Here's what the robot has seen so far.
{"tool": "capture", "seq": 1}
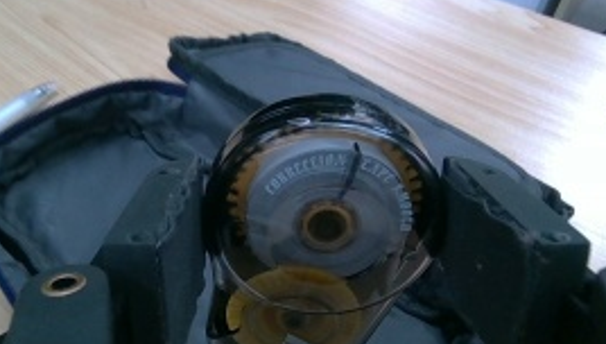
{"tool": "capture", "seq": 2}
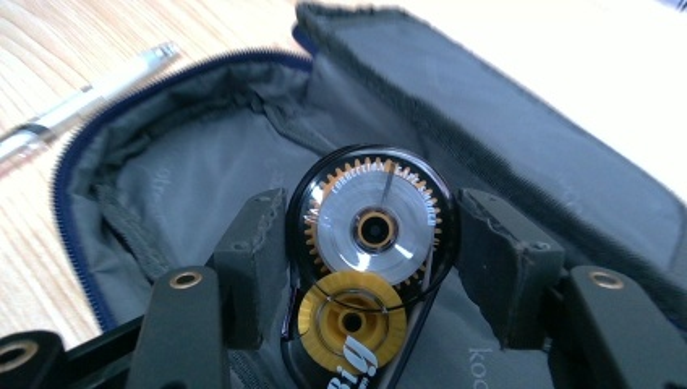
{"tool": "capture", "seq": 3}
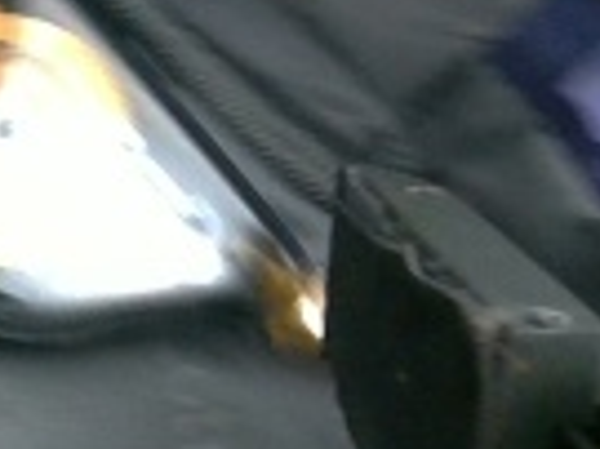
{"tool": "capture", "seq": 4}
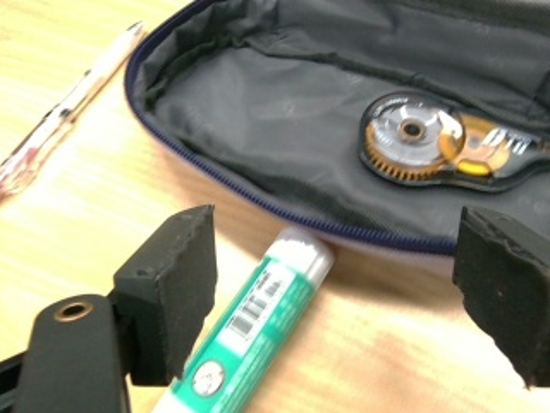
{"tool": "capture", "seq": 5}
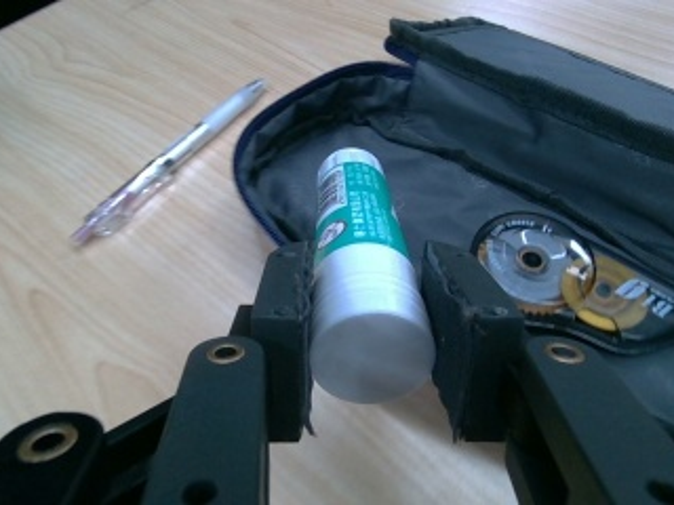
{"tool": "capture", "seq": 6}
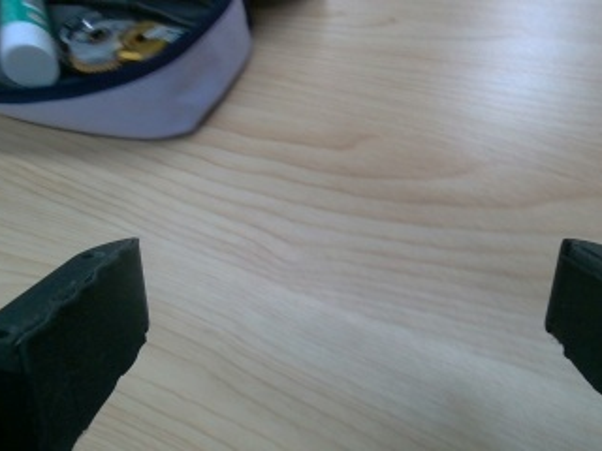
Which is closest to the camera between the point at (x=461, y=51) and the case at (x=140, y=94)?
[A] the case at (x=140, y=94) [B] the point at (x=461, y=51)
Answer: A
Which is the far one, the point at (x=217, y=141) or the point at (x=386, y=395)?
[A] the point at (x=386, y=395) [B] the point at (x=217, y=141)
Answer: B
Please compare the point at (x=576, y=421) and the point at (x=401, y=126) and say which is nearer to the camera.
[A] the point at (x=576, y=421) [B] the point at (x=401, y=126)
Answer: A
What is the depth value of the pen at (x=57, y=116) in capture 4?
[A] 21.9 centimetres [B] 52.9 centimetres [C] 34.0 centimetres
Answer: A
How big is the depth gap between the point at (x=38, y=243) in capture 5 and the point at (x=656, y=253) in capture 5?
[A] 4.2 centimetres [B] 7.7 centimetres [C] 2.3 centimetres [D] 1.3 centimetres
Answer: A
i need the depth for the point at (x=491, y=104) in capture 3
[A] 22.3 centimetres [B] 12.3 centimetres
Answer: B
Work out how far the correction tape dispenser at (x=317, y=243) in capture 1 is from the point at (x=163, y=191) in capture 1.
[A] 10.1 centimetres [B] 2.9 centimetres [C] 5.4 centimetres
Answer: B
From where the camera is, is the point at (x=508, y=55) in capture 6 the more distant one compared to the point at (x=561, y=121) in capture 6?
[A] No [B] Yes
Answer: B
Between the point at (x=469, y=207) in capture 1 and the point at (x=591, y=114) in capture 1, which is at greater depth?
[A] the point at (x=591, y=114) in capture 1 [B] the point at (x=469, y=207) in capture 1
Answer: A
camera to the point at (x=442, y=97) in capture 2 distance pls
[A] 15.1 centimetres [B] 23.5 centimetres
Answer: A
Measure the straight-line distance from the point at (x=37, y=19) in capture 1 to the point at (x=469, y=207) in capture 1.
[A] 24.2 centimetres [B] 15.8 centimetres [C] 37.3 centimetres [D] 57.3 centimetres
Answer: C
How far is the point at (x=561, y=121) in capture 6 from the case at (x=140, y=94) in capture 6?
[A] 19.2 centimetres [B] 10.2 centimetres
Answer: A
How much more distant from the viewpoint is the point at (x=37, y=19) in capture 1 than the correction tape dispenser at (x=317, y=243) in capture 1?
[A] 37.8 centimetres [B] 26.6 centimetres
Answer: B
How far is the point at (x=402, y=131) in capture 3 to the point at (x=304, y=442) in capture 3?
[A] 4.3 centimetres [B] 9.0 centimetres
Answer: A
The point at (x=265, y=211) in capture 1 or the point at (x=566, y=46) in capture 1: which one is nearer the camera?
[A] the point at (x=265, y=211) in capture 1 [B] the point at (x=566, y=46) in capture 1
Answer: A
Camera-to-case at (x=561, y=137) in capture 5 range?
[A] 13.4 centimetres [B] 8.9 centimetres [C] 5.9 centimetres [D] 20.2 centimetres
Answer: D
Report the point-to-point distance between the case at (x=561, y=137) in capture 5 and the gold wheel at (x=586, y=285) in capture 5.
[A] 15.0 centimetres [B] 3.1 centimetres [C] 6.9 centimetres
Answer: C
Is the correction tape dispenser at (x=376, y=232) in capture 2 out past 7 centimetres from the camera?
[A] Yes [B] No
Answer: A
